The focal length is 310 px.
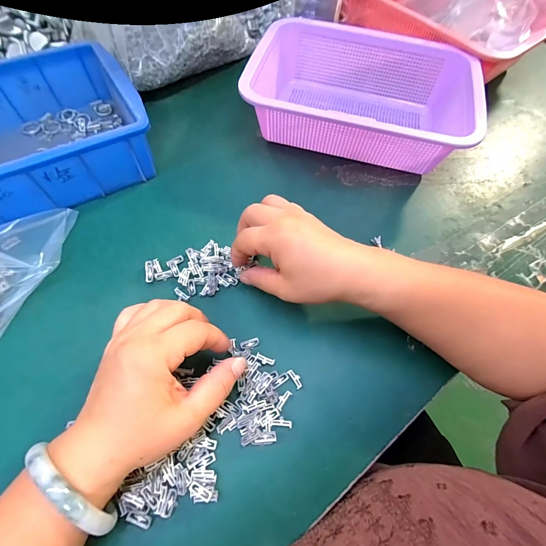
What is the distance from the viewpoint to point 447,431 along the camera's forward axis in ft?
1.53

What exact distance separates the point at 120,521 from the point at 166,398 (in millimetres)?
99

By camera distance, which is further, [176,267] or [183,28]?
[183,28]

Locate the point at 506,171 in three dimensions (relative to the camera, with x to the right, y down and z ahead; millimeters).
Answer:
(293, -128, 385)

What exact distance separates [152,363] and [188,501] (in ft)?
0.36

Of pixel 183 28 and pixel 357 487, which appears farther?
pixel 183 28

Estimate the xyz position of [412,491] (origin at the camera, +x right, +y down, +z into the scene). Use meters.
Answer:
(0.092, 0.144, 0.201)

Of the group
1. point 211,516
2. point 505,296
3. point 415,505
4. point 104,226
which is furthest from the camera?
point 104,226

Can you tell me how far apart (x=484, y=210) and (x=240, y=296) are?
30.0 cm

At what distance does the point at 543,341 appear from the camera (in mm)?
216

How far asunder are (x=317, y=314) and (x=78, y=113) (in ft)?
1.28

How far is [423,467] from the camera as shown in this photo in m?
0.22

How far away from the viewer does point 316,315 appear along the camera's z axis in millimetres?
287

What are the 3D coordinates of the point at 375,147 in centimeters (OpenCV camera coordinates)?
(12.1, -14.8, 36.0)

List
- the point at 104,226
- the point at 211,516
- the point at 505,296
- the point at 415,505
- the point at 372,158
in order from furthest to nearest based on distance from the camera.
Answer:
the point at 372,158
the point at 104,226
the point at 505,296
the point at 211,516
the point at 415,505

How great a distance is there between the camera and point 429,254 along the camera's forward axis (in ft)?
1.06

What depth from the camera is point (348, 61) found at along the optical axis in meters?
0.42

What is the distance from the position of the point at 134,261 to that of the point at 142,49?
0.29 metres

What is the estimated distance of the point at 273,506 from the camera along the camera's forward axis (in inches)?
8.55

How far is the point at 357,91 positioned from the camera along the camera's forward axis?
444 millimetres

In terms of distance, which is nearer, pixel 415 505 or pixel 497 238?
pixel 415 505

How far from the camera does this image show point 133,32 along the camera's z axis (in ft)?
1.29

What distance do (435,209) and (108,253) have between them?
362mm
